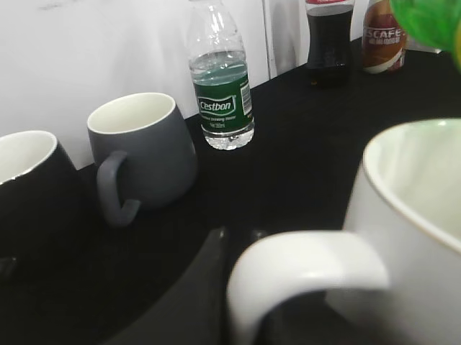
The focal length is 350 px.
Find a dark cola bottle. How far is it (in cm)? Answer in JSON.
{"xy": [327, 39], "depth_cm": 42.3}
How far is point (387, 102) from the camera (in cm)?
40.5
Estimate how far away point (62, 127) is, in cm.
38.3
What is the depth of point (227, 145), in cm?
36.9
